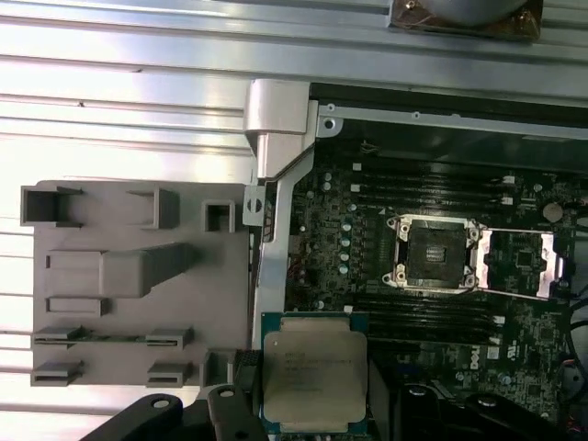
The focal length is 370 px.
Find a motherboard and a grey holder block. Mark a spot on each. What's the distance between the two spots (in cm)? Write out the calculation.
Motherboard: at (452, 253), depth ≈ 36.1 cm
Grey holder block: at (166, 201), depth ≈ 34.6 cm
Offset in the image plane ≈ 28.3 cm
Depth offset = 36.1 - 34.6 = 1.5 cm
Distance = √(offset in the image plane² + depth offset²) = √(28.3² + 1.5²) = 28.3 cm
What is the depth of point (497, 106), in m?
0.211
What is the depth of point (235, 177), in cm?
37.6
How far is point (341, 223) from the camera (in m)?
0.361
